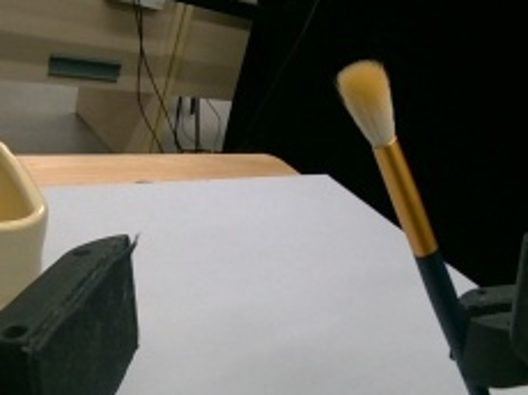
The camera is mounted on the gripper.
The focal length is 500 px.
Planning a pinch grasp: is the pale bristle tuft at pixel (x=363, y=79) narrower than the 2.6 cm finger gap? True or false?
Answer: true
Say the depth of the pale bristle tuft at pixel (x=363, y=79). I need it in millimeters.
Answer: about 123 mm
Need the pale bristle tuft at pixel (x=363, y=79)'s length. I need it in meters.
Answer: about 0.021 m
